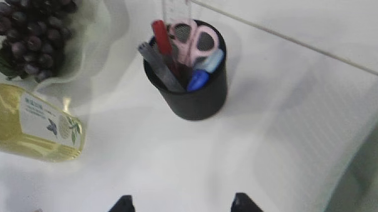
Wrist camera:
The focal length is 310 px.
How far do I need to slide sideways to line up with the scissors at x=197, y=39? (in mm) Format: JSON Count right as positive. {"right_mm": 22}
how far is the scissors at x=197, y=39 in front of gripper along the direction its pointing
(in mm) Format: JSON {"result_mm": 220}
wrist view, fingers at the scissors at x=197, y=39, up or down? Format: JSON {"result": "up"}
